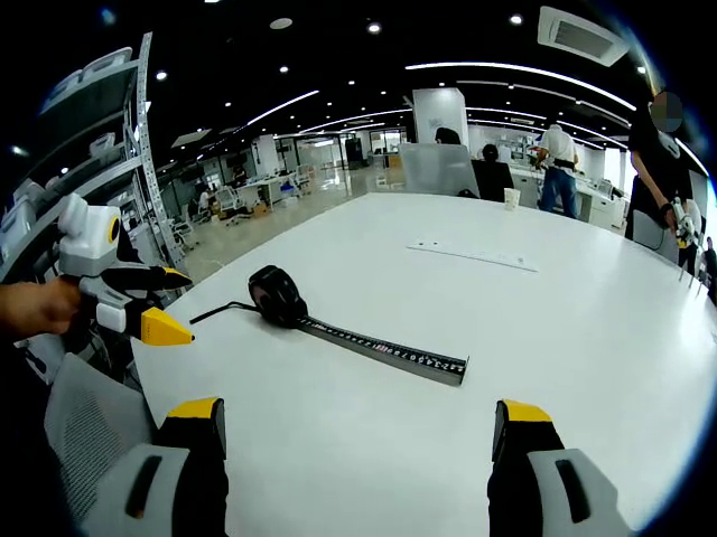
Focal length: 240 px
### Say the depth of the spot at (269, 359). Use centimeters. Answer in JSON.
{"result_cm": 28.7}

### From the camera's point of view, is the spot at (435, 199) or the spot at (429, 253) farther away? Answer in JSON.
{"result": "spot at (435, 199)"}

### Checking: how far is the spot at (269, 359) from the spot at (429, 253), in centimeters? Answer in JSON.
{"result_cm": 36.9}

### how far away is the spot at (537, 301) from the spot at (391, 143)
Use centimeters. Answer in JSON.
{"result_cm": 570.2}

### How far into the scene is the spot at (521, 387), counting from the camera, in centimeters? Answer in JSON.
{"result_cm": 19.8}

